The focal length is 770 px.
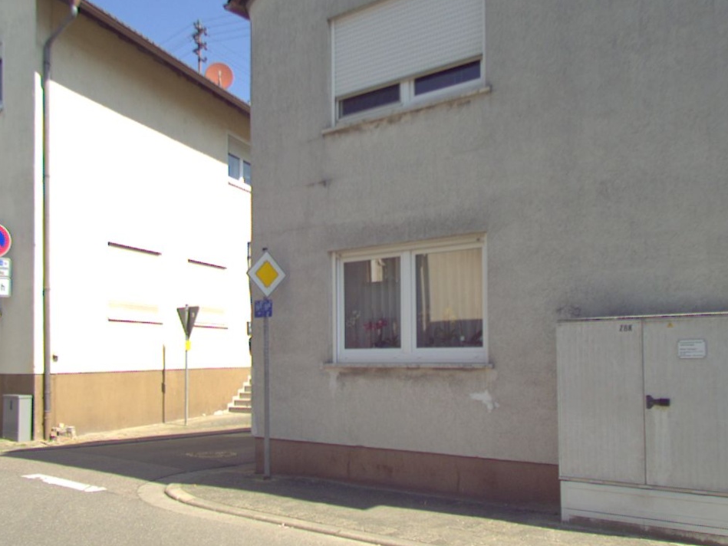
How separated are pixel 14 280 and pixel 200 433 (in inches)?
182

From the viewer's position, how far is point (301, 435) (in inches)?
353

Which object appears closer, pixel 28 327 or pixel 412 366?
pixel 412 366

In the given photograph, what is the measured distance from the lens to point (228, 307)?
19.8 meters

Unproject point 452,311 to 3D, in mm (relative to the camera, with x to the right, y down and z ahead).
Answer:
(929, 408, 8246)

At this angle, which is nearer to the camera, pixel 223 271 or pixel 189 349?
pixel 189 349

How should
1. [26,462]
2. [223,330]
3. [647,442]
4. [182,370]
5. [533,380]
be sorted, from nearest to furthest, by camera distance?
[647,442]
[533,380]
[26,462]
[182,370]
[223,330]

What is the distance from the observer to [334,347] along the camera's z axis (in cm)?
884

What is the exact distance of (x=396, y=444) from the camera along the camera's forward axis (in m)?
8.12

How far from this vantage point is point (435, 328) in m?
8.48

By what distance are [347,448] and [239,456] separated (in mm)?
3450

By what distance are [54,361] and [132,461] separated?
12.2 feet

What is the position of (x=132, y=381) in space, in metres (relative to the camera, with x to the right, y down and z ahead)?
(-4.88, 2.22, 15.71)

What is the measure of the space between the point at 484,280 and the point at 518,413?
1.51 meters

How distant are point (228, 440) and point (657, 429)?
940 centimetres

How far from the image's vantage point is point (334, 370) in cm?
874

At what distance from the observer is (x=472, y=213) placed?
779cm

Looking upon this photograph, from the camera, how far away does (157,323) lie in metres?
16.6

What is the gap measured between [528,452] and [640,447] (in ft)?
4.01

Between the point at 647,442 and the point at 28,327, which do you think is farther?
the point at 28,327

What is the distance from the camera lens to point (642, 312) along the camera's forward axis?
6.70 meters

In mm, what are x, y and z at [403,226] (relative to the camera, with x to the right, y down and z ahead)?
(415, -473, 8308)

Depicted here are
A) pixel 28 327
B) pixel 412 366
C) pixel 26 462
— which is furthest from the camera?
pixel 28 327
